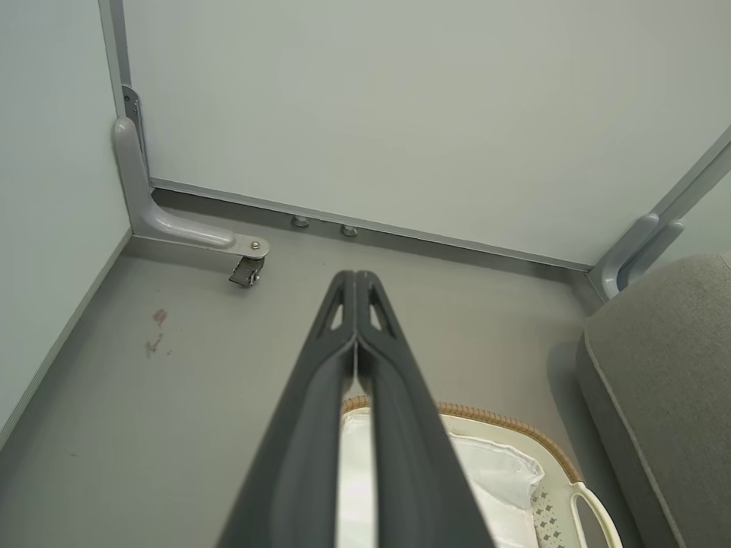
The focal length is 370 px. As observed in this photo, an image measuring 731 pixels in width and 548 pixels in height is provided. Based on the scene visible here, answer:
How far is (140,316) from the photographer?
21.39 inches

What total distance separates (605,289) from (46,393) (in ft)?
3.280

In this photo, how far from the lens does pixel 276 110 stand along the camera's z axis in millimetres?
560

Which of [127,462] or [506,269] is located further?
[506,269]

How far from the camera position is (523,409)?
632 millimetres

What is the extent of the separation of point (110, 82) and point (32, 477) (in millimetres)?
456

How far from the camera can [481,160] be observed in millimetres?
645

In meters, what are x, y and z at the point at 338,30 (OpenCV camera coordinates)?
(-0.035, -0.330, 0.485)

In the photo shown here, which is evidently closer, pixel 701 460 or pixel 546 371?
pixel 701 460

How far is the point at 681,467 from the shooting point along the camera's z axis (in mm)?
439

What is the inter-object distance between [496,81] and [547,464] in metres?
0.514

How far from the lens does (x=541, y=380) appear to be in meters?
0.686

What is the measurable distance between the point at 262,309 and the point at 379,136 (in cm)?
34.5

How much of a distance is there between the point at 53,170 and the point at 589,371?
751mm

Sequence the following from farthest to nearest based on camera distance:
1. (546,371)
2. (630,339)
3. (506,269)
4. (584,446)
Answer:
(506,269) → (546,371) → (584,446) → (630,339)

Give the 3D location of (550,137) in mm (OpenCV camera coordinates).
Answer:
(308, -227, 620)

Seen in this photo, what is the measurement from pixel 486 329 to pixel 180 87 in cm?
67.1

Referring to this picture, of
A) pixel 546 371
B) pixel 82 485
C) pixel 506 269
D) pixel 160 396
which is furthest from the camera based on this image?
pixel 506 269

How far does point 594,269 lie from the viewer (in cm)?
84.9

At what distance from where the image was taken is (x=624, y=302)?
571 millimetres

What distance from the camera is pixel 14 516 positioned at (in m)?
0.353

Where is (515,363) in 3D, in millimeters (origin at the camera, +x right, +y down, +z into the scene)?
(274, 162, 695)
